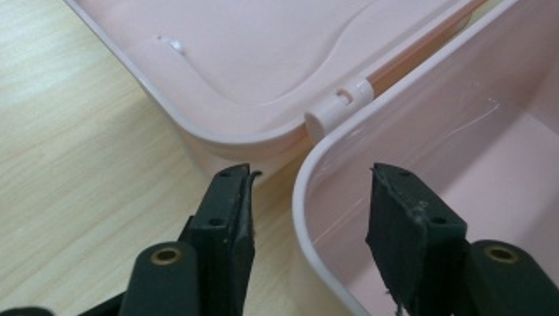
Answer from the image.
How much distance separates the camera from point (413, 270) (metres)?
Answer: 0.070
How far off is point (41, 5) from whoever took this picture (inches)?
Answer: 11.8
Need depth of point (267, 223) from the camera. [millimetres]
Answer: 218
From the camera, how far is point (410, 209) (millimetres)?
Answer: 73
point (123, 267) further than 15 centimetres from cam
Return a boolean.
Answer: true
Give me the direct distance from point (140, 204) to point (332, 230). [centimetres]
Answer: 11.6
